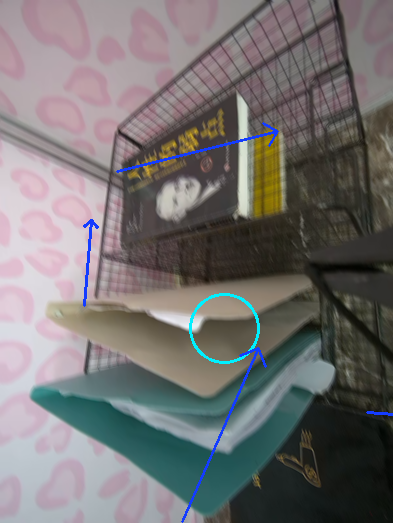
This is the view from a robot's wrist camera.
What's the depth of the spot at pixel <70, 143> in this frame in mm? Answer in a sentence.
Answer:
The spot at pixel <70, 143> lies at roughly 463mm from the camera.
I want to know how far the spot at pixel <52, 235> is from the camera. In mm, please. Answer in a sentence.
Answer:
The distance between the lens and the spot at pixel <52, 235> is 413mm.
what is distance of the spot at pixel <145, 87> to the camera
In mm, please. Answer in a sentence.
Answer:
Measured from the camera, the spot at pixel <145, 87> is 381mm away.
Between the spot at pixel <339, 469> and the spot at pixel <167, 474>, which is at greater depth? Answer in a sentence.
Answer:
In this photo, of the spot at pixel <339, 469> and the spot at pixel <167, 474>, the more distant one is the spot at pixel <339, 469>.
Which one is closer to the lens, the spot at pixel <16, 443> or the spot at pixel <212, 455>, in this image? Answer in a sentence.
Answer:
Of the spot at pixel <16, 443> and the spot at pixel <212, 455>, the shallower in depth is the spot at pixel <212, 455>.
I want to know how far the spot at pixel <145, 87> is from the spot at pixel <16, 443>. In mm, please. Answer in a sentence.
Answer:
The spot at pixel <16, 443> lies at a distance from the spot at pixel <145, 87> of about 570mm.
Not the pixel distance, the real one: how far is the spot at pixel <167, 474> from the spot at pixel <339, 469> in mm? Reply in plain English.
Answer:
Straight-line distance, the spot at pixel <167, 474> to the spot at pixel <339, 469>: 316mm.
